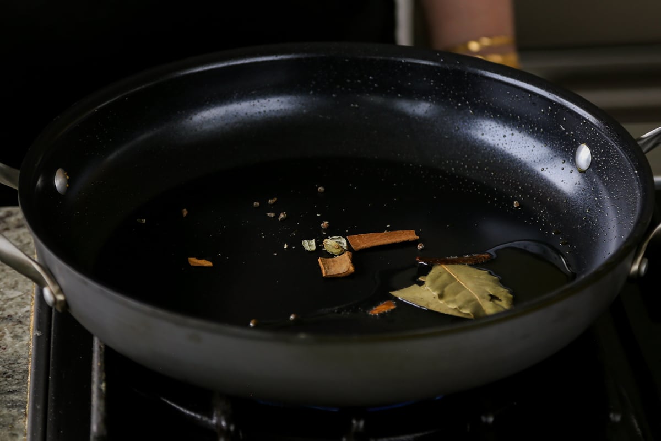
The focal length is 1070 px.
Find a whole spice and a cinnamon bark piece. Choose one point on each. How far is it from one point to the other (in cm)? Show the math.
Whole spice: pixel (456, 259), depth ≈ 52.1 cm
Cinnamon bark piece: pixel (380, 238), depth ≈ 53.5 cm
Difference in the image plane ≈ 3.7 cm
Depth difference = 53.5 − 52.1 = 1.4 cm
Distance = √(difference in the image plane² + depth difference²) = √(3.7² + 1.4²) = 4.0 cm
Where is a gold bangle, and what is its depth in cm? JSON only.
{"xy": [482, 44], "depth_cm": 78.6}
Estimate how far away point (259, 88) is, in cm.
62.3
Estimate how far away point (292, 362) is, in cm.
40.4
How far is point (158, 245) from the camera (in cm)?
53.5
